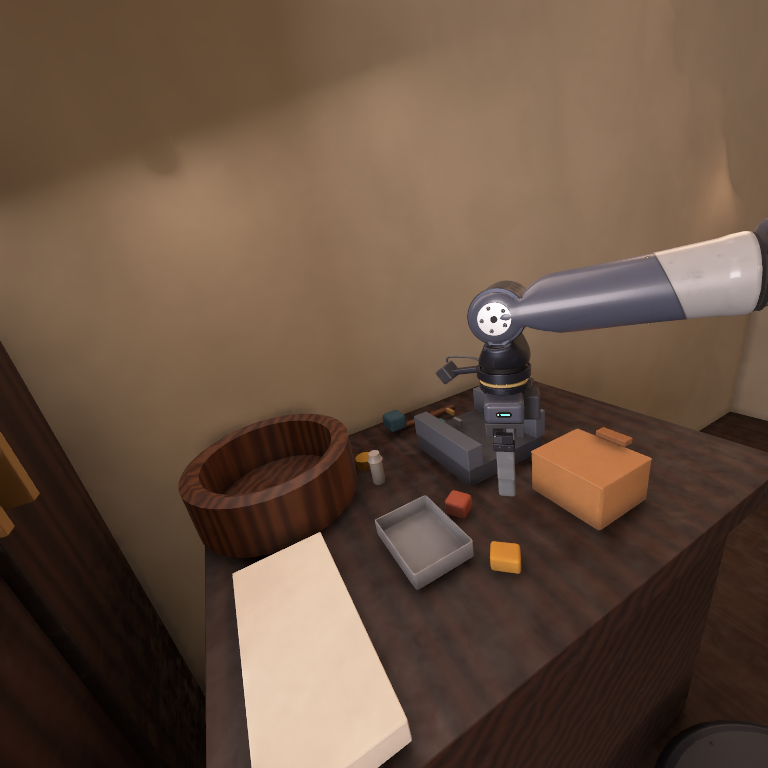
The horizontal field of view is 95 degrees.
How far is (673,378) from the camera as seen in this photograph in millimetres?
1915

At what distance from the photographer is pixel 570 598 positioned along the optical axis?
519mm

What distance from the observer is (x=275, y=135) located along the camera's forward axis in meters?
0.81

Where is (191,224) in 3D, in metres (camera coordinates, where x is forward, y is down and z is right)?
(0.779, -0.355, -0.428)

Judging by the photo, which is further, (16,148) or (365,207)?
(365,207)

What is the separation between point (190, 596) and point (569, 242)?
171.2 cm

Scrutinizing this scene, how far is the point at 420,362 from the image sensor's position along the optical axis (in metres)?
1.15

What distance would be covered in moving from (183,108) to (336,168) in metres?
0.34

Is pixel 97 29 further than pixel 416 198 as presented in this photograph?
No

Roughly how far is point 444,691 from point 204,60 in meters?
1.17

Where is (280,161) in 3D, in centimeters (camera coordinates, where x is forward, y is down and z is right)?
(82.4, -52.3, -24.3)

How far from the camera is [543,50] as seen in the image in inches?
41.49

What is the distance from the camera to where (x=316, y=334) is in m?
0.97

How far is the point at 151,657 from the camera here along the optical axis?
2.664 feet

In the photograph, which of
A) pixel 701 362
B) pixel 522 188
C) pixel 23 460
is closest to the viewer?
pixel 23 460

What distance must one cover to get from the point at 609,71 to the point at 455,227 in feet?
2.62

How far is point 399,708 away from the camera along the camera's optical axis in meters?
0.39

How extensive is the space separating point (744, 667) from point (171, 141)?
7.031ft

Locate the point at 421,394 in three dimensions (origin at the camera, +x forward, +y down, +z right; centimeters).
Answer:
(118.2, 3.5, 12.7)

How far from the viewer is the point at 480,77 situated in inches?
38.90

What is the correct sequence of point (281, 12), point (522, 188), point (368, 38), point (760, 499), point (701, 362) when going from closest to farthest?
point (760, 499)
point (281, 12)
point (368, 38)
point (522, 188)
point (701, 362)

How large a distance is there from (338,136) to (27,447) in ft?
3.04

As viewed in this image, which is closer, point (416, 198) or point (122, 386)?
point (122, 386)
